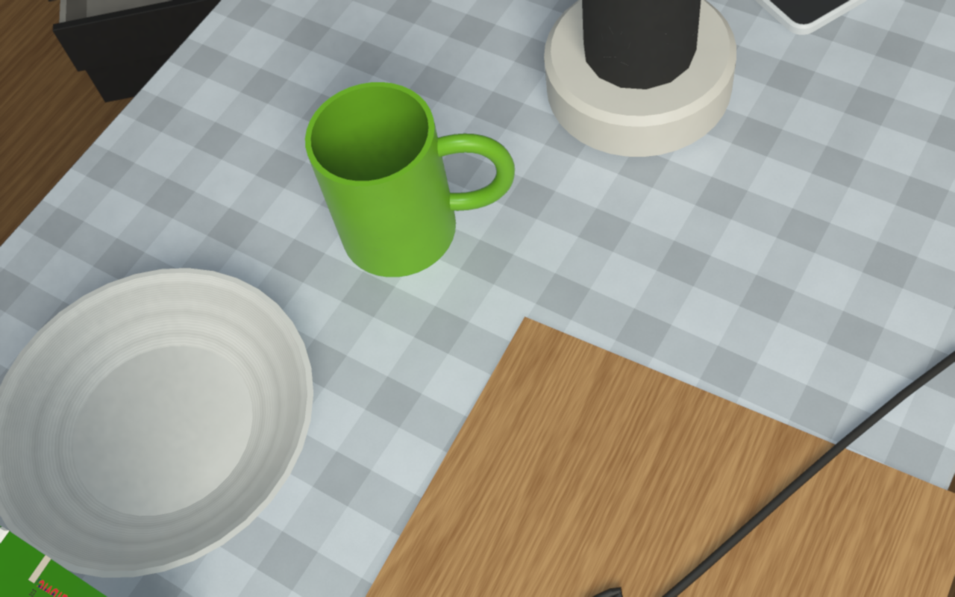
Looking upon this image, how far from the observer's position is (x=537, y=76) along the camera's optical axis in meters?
0.665

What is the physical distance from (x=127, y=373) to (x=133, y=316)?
3.1 cm

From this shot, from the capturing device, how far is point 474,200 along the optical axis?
594mm

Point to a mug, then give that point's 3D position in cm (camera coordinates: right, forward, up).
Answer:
(406, 201), at (-3.5, 54.9, 4.8)

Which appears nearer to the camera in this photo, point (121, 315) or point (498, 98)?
point (121, 315)

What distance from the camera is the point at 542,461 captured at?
1.774 feet

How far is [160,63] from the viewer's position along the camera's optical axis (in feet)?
4.866

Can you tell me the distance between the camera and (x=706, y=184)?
61.3 cm

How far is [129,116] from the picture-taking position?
2.245ft

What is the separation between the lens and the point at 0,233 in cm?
144.8

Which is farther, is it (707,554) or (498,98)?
(498,98)

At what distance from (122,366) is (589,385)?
248 mm

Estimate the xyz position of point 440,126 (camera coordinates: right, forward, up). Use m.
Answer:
(-0.022, 0.654, 0.102)

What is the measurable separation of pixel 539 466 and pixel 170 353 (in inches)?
8.20

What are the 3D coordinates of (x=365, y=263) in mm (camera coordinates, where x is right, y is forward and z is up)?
(-61, 600, 19)

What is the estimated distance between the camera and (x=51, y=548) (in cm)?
52.3

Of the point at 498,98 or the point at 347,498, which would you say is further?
the point at 498,98

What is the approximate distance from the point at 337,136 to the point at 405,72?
0.380 ft
